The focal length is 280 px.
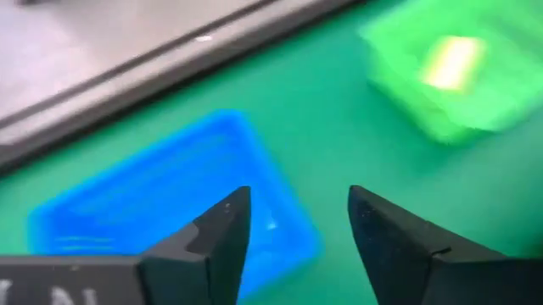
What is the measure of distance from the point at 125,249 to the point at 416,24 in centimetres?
31.0

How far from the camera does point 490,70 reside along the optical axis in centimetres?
24.6

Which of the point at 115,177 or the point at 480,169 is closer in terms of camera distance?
the point at 115,177

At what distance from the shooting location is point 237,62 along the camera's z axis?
0.289 m

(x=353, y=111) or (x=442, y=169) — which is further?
(x=353, y=111)

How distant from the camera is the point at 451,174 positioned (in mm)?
218

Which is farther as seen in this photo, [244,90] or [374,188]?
[244,90]

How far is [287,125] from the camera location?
0.825 ft

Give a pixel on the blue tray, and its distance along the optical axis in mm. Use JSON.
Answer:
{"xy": [153, 199], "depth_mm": 216}

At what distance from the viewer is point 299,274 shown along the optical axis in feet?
0.645

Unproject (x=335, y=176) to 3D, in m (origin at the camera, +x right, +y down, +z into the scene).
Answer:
(0.051, 0.018, 0.227)

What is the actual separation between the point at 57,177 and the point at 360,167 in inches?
10.63

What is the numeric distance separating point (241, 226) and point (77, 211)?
0.158 metres

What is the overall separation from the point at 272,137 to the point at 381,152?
9.4 cm

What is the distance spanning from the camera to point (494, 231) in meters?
0.197

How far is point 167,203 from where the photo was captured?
224 millimetres

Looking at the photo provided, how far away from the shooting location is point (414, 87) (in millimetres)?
207

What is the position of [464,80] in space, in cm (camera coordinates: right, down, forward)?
(15.8, -6.1, 22.6)
